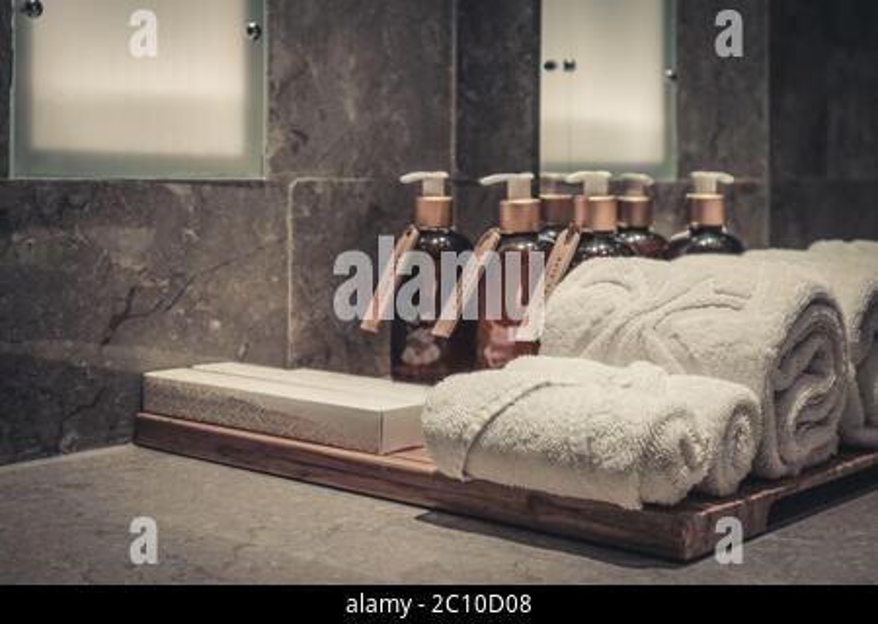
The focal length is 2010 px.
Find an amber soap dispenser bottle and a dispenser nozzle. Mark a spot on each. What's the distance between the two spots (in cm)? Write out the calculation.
Amber soap dispenser bottle: pixel (418, 330), depth ≈ 182.4 cm
Dispenser nozzle: pixel (512, 184), depth ≈ 179.1 cm
Offset across the image ≈ 15.5 cm
Depth offset = 182.4 − 179.1 = 3.3 cm
Straight-line distance = √(offset across the image² + depth offset²) = √(15.5² + 3.3²) = 15.8 cm
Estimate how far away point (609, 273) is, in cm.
165.5
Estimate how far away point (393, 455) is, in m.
1.64
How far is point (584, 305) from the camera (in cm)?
162.5
